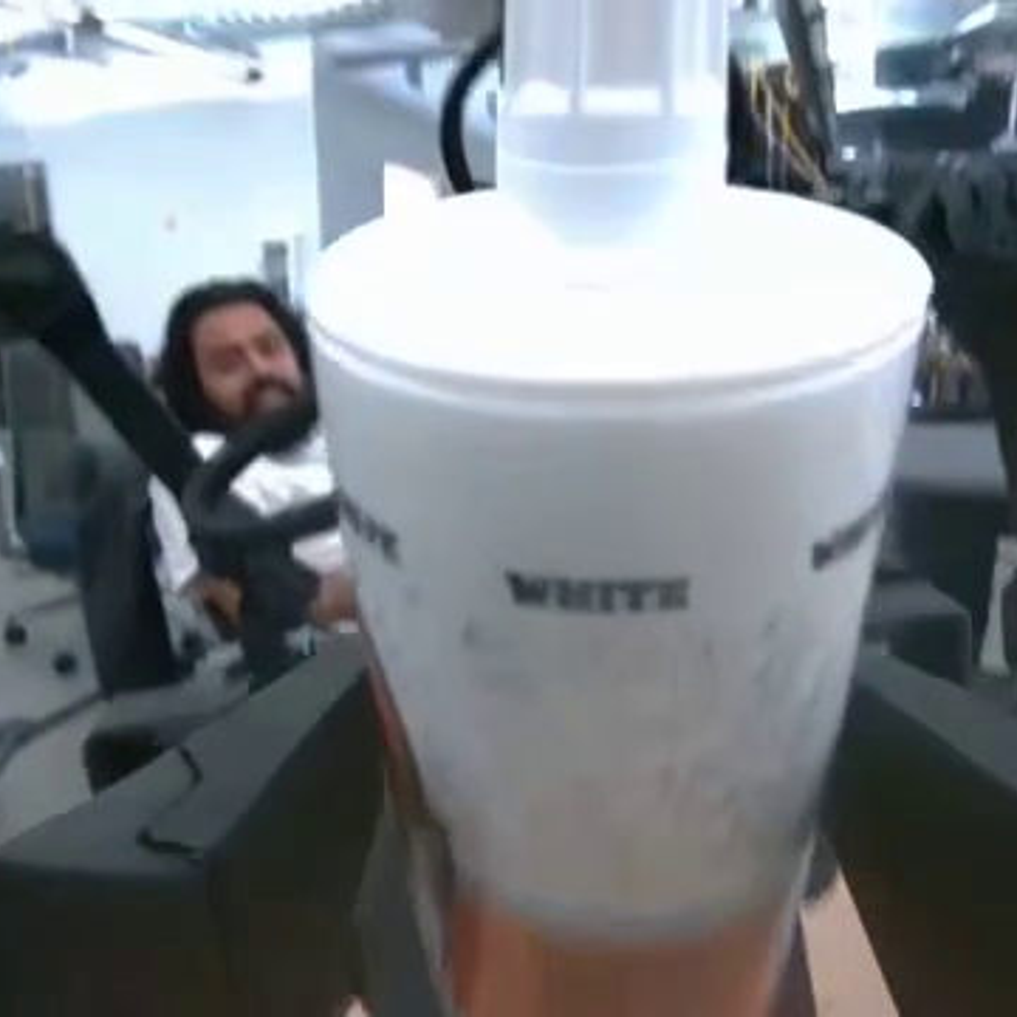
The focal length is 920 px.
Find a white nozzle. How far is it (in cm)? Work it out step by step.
Location: (611, 142)
Opposite edges: (501, 121), (724, 121)
Span in the image = 724 - 501 = 223 px
Actual span ≈ 1.7 cm
Depth = focal length · actual span / span in the image = 920 · 1.7 / 223 = 7.0 cm
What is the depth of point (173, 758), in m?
0.071
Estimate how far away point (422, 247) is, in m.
0.075
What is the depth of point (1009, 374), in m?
0.465
